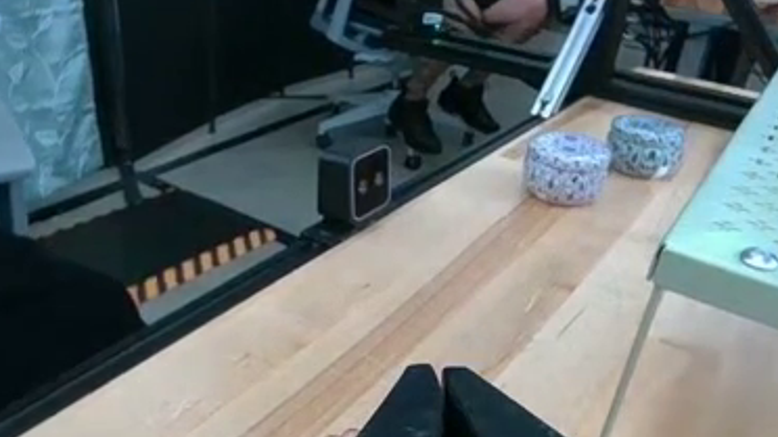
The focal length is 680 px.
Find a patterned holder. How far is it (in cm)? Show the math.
Position in the image: (565, 155)
Edges: (525, 162), (605, 175)
Apparent size = √((605 - 525)² + (175 - 162)²) = 81 px
Real size ≈ 5.9 cm
Distance = focal length · real size / apparent size = 680 · 5.9 / 81 = 49.5 cm
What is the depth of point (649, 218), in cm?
49.8
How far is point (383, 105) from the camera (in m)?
2.899
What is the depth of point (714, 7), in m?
1.569
